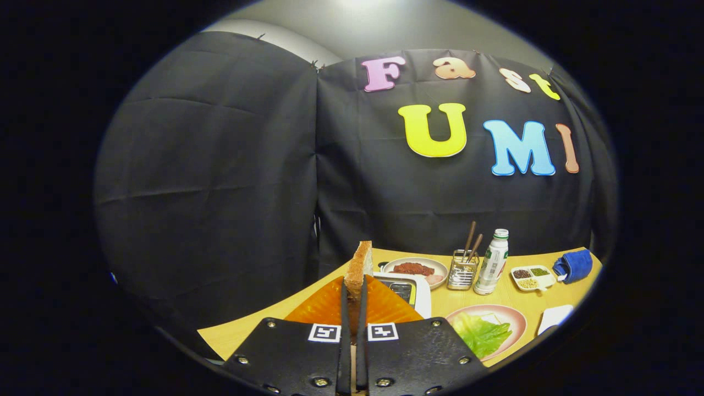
The distance separating the surface at 243,100 and the surface at 469,292 is roughly 44.9 in.
In this photo, of the surface at 469,292 and the surface at 373,103, the one closer to the camera is the surface at 469,292.
The surface at 243,100 appears at a camera distance of 21.0 in.
The depth of the surface at 323,141 is 37.1 in.
From the viewpoint of this photo, the surface at 360,160 is 34.2 in away.
Along the camera's viewing axis, the surface at 401,115 is 30.2 in out.
